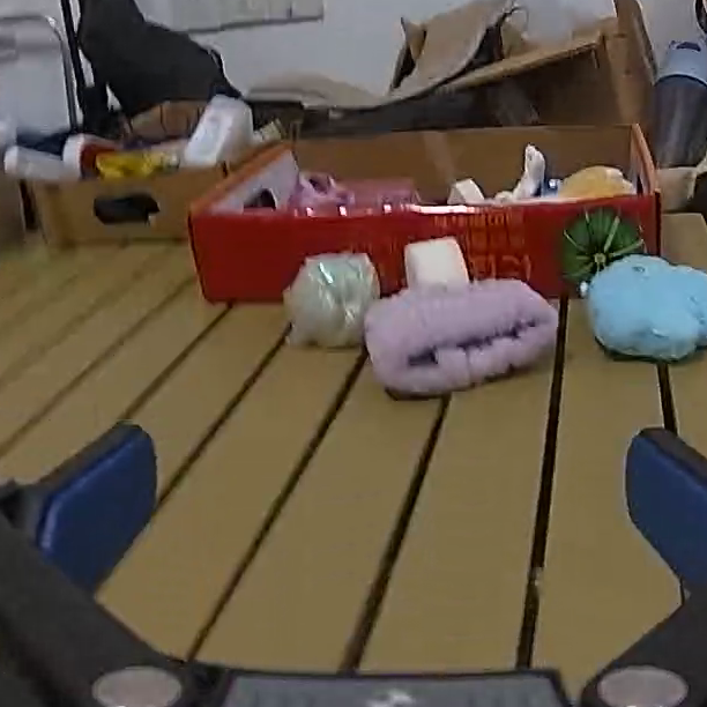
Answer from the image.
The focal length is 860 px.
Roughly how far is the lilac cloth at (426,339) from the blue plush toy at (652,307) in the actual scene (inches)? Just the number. 5.0
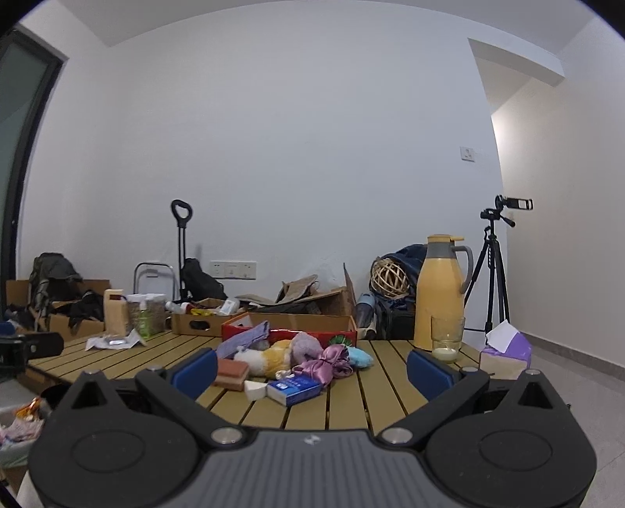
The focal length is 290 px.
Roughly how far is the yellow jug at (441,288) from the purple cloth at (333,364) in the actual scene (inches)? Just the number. 14.5
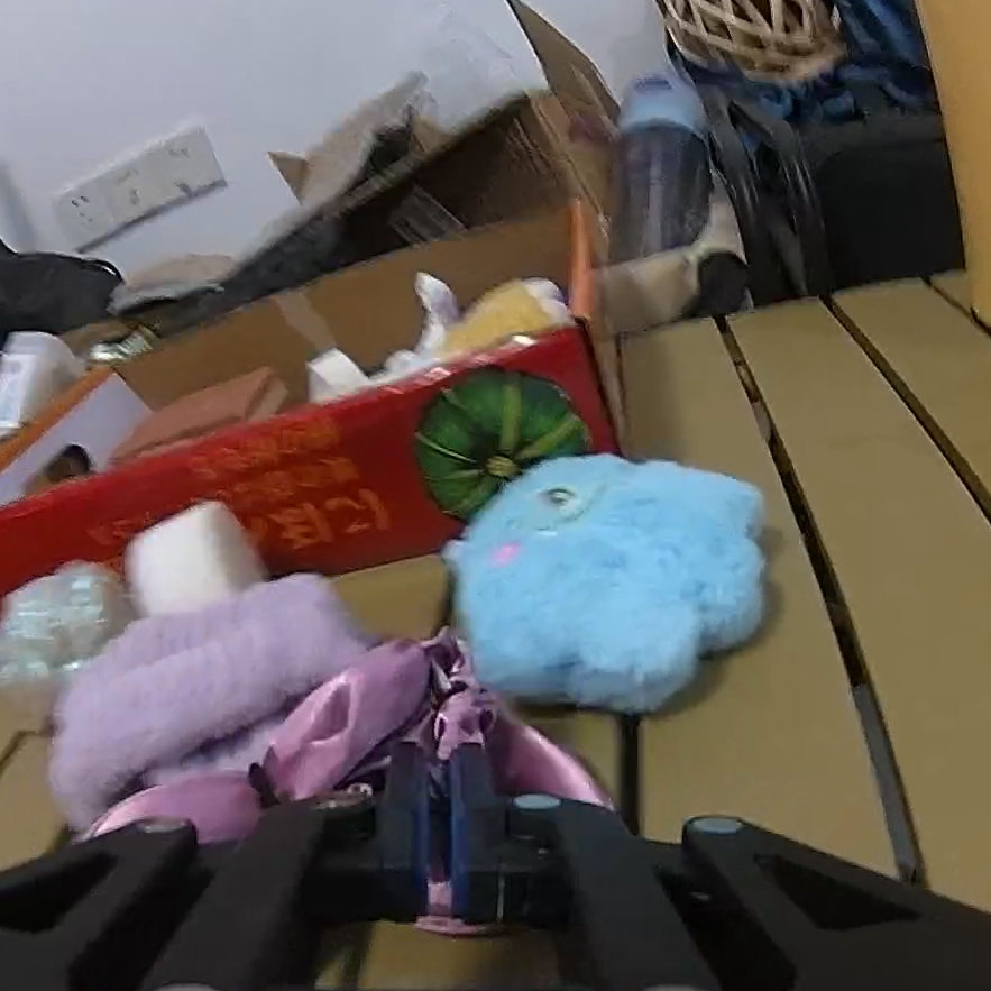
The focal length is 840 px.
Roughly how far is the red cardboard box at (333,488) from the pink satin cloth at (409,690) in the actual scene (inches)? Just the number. 6.0
